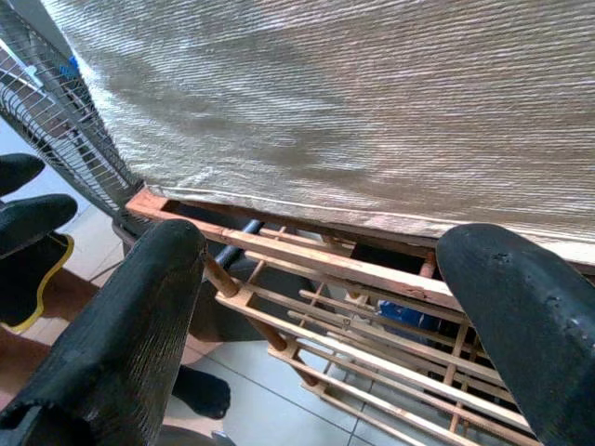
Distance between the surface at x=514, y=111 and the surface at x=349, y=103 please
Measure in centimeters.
6.4 cm
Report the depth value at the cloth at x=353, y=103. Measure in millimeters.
161 mm
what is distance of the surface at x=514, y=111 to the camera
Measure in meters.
0.129 m
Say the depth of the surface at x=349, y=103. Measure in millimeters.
162 mm
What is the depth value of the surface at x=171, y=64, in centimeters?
20.0 cm
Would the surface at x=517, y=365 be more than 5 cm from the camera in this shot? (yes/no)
yes
